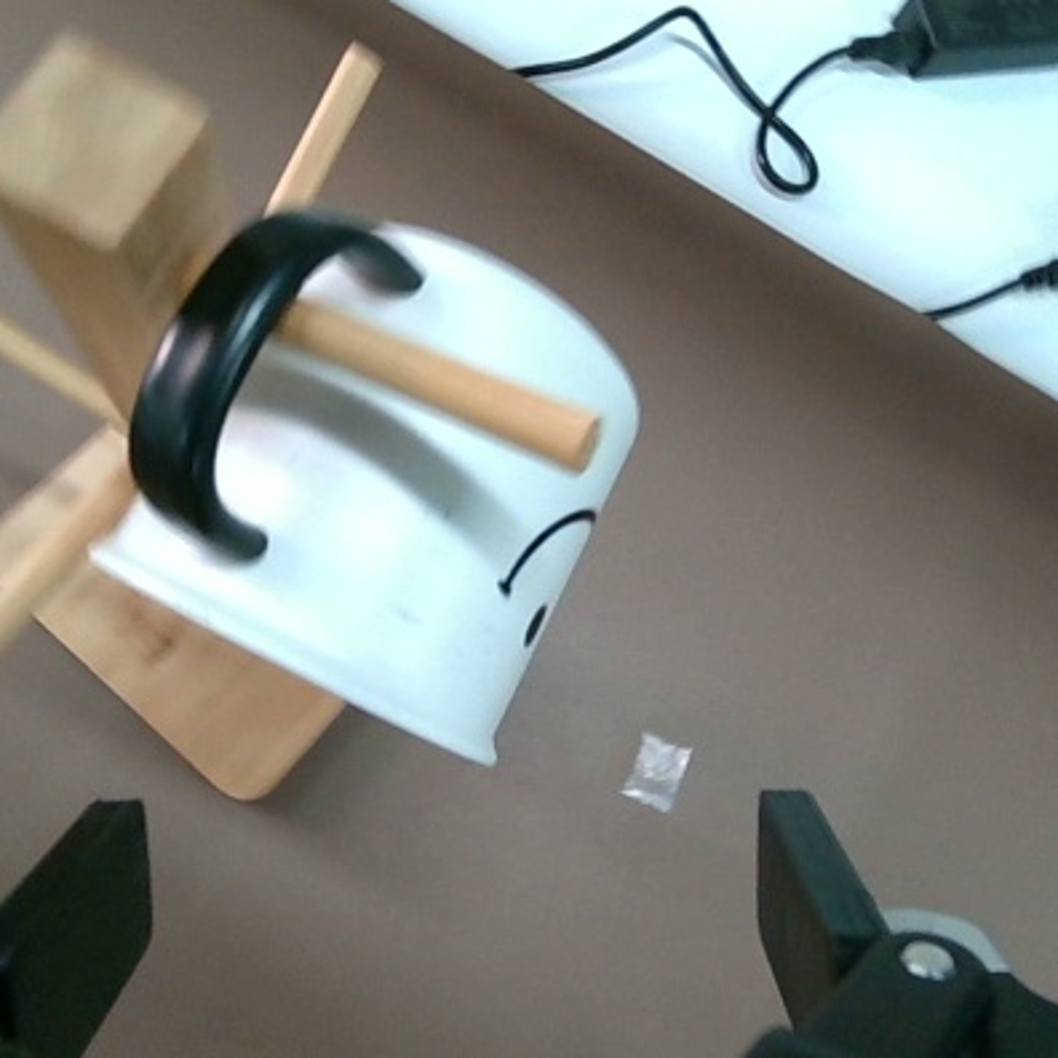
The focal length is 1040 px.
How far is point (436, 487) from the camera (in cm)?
19.0
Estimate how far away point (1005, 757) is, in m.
0.496
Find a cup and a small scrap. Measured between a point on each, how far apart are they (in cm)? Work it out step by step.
Cup: pixel (396, 538), depth ≈ 18.7 cm
Small scrap: pixel (658, 770), depth ≈ 46.5 cm
Difference across the image ≈ 15.8 cm
Depth difference = 46.5 − 18.7 = 27.8 cm
Straight-line distance = √(difference across the image² + depth difference²) = √(15.8² + 27.8²) = 32.0 cm
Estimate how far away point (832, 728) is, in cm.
48.5
